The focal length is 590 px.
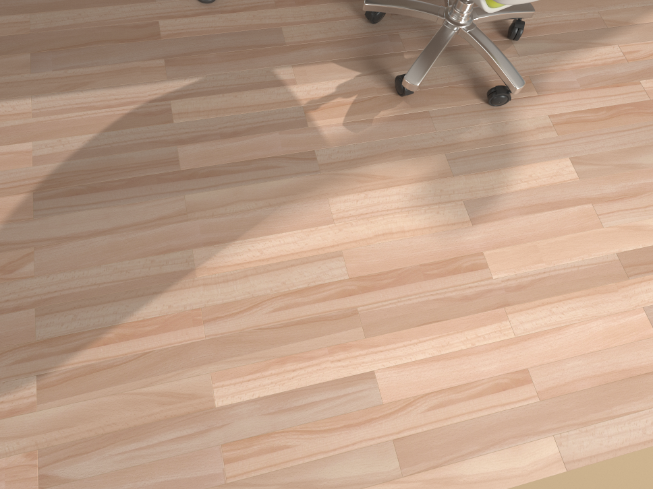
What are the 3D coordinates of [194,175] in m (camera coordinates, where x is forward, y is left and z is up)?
(1.76, 0.39, 0.21)

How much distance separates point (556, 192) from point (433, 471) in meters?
0.93

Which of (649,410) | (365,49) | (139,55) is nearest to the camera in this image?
(649,410)

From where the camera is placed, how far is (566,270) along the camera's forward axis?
1799 mm

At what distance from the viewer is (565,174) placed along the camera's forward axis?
193 centimetres

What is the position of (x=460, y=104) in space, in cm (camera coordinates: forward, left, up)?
(198, -46, 48)

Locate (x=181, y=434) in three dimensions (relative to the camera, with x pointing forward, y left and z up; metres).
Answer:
(1.50, 0.35, -0.46)

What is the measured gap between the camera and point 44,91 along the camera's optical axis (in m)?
1.80

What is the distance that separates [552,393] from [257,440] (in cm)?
79

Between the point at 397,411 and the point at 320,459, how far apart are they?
0.23m

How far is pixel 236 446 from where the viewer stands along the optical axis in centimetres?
151

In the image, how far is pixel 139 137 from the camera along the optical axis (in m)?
1.79

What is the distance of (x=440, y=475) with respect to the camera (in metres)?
1.55

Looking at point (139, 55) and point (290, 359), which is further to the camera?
point (139, 55)

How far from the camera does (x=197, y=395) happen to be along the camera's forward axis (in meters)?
1.54

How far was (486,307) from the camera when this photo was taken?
67.8 inches

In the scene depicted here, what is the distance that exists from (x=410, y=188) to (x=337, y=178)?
229mm

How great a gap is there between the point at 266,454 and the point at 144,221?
0.70m

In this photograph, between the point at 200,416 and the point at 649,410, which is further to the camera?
the point at 649,410

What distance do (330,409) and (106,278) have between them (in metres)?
0.69

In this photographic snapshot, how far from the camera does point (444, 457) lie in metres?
1.56

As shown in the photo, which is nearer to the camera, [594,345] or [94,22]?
[594,345]

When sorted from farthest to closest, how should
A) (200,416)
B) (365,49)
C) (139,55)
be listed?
(365,49)
(139,55)
(200,416)
